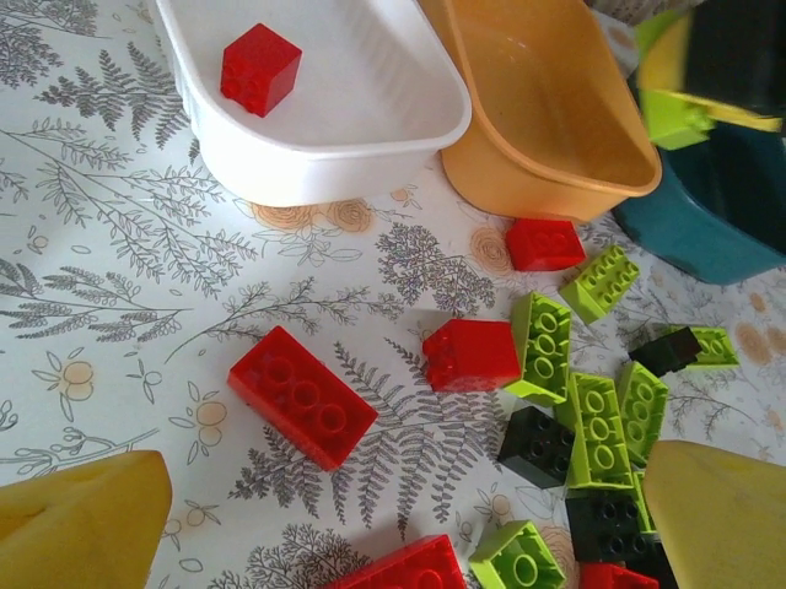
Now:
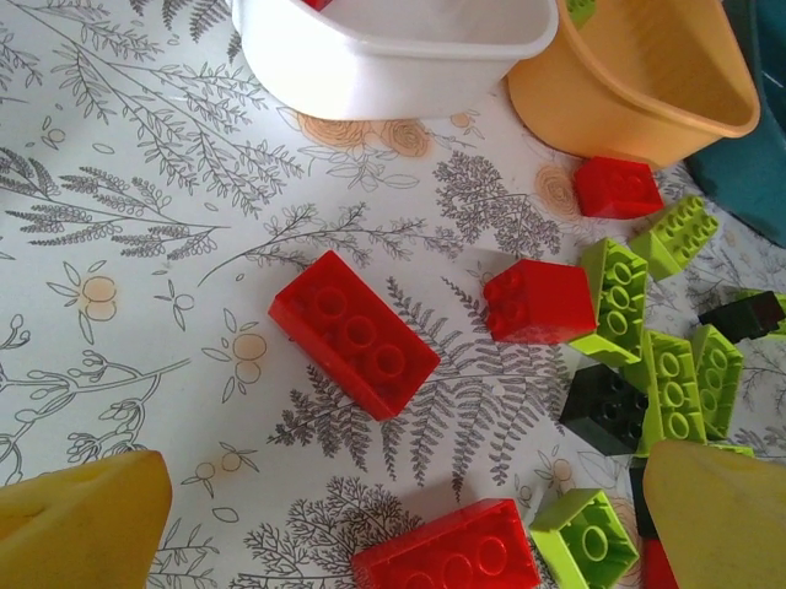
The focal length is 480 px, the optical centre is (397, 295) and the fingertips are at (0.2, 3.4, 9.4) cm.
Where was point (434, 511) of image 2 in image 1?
[381, 550]
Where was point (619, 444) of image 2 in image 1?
[549, 478]
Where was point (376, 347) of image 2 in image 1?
[320, 408]
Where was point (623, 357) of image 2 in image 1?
[551, 398]
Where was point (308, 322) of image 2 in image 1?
[261, 388]
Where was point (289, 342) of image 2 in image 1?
[246, 406]
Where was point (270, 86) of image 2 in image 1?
[225, 184]
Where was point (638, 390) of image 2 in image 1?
[565, 428]
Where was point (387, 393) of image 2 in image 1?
[331, 447]
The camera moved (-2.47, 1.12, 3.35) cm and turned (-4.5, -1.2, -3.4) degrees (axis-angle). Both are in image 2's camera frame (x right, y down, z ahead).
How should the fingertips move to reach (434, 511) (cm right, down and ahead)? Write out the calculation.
In image 1: (381, 550)
Lens distortion: small
With the camera's turn undone = (381, 550) rotated by (4.5, 1.2, 3.4) degrees = (378, 502)
Disparity in x = 378 - 434 = -56 px
Pixels from centre = 378 - 397 = -19 px
Depth = (focal length · move right - pixels from centre · move ahead) / disparity = (480 · (-2.47) - (-19) · 3.35) / (-56) = (-1185.6 - (-63.65)) / (-56) = -1121.95 / (-56) = 20.0 cm
Right of the camera = (x - centre x) · depth / focal length = (434 - 397) · 20.0 / 480 = 1.5 cm
Down from the camera = (y - centre y) · depth / focal length = (511 - 295) · 20.0 / 480 = 9.0 cm
Offset = (right, down, depth) - fingertips = (1.5, 9.0, 20.0) - (0.2, 3.4, 9.4) = (1.3, 5.6, 10.6) cm
Between the fingers? no
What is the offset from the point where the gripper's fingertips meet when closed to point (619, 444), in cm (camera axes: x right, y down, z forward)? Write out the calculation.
In image 1: (549, 478)
Lens distortion: small
With the camera's turn undone = (549, 478) rotated by (4.5, 1.2, 3.4) degrees = (546, 446)
Disparity in x = 546 - 619 = -73 px
Pixels from centre = 546 - 397 = 149 px
Depth = (focal length · move right - pixels from centre · move ahead) / disparity = (480 · (-2.47) - 149 · 3.35) / (-73) = (-1185.6 - 499.15) / (-73) = -1684.75 / (-73) = 23.1 cm
Right of the camera ≈ 10.9 cm
Down from the camera ≈ 7.3 cm
Offset = (right, down, depth) - fingertips = (10.9, 7.3, 23.1) - (0.2, 3.4, 9.4) = (10.7, 3.9, 13.7) cm
Between the fingers? no
